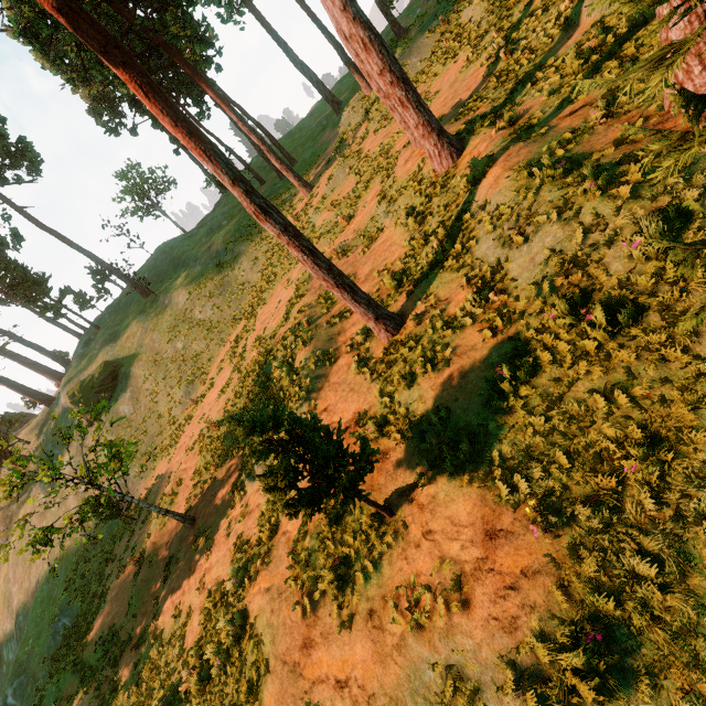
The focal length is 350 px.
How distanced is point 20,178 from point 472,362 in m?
58.8

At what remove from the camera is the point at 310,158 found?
35844 mm

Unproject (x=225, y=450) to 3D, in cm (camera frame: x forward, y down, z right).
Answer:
(1745, 483, -630)

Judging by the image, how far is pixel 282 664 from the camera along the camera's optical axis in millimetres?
6652

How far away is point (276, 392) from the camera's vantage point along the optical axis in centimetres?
1382

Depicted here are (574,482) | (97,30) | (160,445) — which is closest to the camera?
(574,482)

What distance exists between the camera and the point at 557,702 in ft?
12.9

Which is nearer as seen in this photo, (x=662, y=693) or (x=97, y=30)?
(x=662, y=693)

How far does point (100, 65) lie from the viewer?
909 inches

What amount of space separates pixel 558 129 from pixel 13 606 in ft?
174

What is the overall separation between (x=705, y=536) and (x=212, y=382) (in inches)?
1058

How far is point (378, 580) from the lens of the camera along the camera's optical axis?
6223 mm

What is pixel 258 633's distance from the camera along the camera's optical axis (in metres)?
7.57

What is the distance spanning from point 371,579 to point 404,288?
7977 millimetres

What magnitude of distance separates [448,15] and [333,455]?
29.7 m

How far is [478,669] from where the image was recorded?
178 inches

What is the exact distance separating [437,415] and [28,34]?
97.2 feet

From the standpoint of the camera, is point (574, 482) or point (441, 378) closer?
point (574, 482)

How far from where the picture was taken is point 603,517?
4352 mm

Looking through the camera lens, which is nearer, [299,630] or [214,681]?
[299,630]

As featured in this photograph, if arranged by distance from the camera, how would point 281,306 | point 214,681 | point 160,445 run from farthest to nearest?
1. point 160,445
2. point 281,306
3. point 214,681

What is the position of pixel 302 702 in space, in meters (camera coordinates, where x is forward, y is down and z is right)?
(5.96, 5.90, -0.85)

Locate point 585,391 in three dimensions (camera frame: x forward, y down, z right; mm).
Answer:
(5199, 561, 3420)
